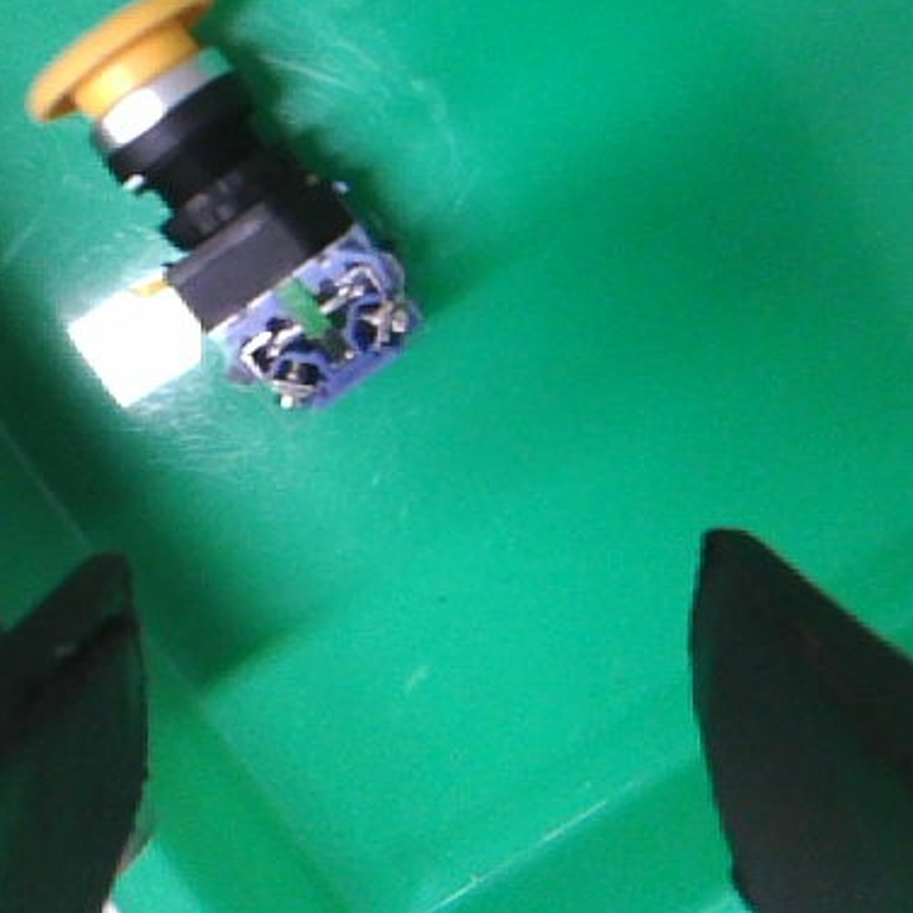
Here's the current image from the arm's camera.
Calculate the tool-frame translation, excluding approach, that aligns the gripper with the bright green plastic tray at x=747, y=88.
6.4 cm right; 2.9 cm up
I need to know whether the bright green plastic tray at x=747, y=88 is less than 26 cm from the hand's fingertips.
Yes
